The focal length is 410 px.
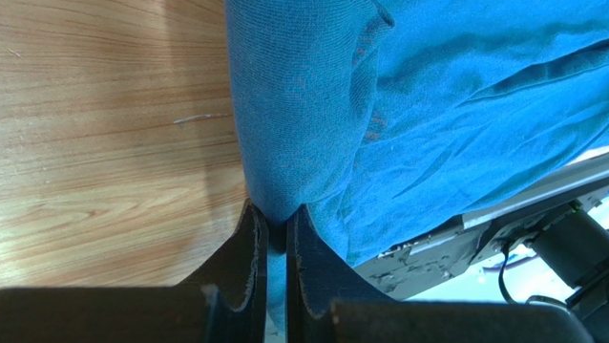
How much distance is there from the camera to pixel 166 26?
10.8cm

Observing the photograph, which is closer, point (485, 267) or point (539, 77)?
point (539, 77)

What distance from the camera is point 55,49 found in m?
0.098

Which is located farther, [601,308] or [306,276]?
[601,308]

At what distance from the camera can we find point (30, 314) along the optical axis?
3.0 cm

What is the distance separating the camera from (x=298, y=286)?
7.5cm

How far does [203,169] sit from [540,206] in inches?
14.30

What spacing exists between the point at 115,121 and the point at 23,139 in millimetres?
25

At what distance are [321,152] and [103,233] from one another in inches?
3.56

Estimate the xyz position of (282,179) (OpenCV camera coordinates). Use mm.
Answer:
(-7, 2, 132)

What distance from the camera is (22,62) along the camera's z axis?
9.7cm

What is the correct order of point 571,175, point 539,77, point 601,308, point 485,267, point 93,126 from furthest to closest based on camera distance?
point 485,267
point 571,175
point 601,308
point 539,77
point 93,126

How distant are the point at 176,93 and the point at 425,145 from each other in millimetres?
126

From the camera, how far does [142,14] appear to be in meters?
0.103

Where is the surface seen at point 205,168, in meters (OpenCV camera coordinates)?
(-0.038, -0.001, 0.156)

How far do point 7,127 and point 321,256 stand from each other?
91 mm

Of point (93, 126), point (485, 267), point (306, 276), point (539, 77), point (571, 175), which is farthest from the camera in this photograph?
point (485, 267)

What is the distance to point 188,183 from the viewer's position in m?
0.158

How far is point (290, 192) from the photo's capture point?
13.5cm

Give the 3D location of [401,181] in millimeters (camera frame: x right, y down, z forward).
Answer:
(49, 5, 215)

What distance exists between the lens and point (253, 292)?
0.227ft

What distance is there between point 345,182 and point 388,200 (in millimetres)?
64

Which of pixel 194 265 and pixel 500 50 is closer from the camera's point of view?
pixel 500 50
